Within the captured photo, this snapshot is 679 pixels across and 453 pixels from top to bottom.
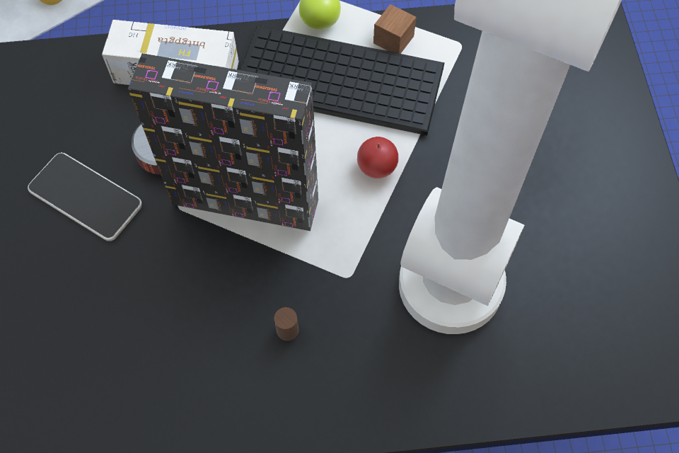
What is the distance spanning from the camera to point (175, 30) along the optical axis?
4.133 ft

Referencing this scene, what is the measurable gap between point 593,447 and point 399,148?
0.824 metres

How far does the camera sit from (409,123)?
1.253 m

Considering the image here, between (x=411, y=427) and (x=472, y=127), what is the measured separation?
17.15 inches

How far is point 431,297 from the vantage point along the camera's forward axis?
1.108 m

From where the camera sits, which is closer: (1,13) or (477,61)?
(477,61)

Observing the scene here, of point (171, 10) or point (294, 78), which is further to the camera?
point (171, 10)

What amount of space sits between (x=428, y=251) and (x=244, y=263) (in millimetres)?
291

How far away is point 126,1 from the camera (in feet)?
7.249

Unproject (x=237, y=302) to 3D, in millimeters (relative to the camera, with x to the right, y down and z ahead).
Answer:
(-138, 102, 1144)

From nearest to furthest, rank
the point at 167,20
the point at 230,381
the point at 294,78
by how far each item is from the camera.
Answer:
1. the point at 230,381
2. the point at 294,78
3. the point at 167,20

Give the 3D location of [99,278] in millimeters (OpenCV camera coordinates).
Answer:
(-328, 71, 1160)

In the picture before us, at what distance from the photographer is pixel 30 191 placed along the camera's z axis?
1.213 meters

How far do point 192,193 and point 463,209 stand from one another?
422 millimetres

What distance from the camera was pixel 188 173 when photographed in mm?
1113

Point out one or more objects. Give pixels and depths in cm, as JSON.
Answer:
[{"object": "cylinder", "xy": [286, 323], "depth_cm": 108.1}, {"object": "keyboard", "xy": [351, 78], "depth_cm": 128.6}]

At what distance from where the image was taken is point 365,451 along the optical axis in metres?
1.055

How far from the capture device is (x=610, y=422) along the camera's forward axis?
107.0cm
